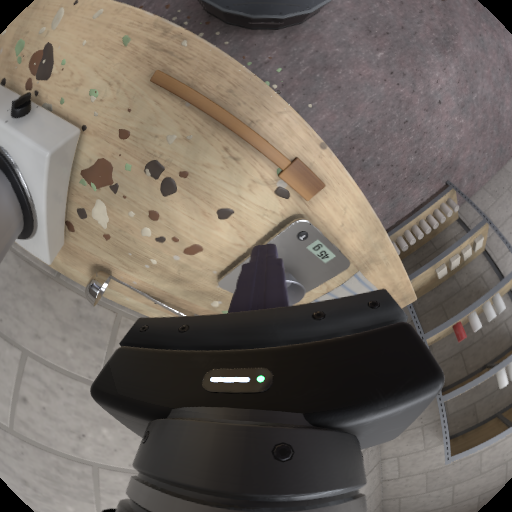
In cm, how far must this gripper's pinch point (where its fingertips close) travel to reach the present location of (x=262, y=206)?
12.5

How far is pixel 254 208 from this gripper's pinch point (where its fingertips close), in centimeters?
12.6

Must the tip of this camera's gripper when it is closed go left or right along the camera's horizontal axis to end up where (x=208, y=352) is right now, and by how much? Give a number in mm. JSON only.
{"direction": "left", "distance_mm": 24}

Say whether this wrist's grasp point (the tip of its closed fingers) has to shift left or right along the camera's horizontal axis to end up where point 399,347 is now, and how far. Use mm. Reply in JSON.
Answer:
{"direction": "right", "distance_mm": 30}

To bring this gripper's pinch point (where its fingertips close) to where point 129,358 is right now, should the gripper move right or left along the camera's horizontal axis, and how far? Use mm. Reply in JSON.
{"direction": "left", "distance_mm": 55}

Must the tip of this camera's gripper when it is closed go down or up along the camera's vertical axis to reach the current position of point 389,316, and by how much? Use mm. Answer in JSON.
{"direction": "down", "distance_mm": 19}

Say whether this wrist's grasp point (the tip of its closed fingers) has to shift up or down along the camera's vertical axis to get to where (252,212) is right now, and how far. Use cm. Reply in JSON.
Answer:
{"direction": "up", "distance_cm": 6.4}

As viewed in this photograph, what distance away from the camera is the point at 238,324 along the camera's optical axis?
0.070 m

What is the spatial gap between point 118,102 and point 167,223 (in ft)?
0.652

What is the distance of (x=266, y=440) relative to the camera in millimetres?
26

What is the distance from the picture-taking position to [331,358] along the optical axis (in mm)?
47

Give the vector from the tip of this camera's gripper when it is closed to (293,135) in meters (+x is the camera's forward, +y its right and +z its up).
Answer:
(0.027, 0.036, 0.145)

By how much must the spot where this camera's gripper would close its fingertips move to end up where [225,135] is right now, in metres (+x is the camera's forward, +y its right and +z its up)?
(0.025, -0.045, 0.143)

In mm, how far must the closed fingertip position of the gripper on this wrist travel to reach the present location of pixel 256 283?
69

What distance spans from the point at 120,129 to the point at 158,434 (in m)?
0.294

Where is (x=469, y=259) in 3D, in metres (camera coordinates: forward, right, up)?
(1.002, 1.734, -0.028)

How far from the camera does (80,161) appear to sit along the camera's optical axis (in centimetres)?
20.0

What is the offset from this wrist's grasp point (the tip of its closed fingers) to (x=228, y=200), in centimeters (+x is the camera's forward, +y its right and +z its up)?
(9.3, -4.8, 7.9)

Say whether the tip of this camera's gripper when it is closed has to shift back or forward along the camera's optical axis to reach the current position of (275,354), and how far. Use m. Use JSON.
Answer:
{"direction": "back", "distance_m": 0.133}

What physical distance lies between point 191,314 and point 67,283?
38.5 centimetres
